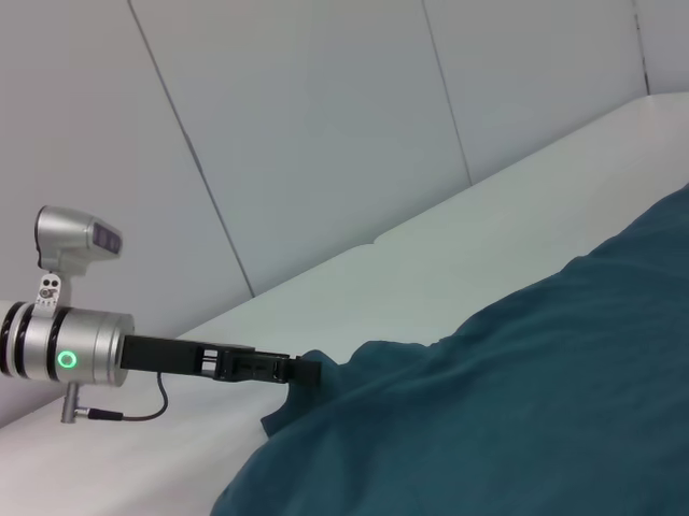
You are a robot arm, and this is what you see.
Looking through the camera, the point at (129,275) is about 81.9 cm away.
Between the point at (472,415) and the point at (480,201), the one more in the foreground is the point at (472,415).
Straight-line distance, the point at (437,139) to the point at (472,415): 61.6 cm.
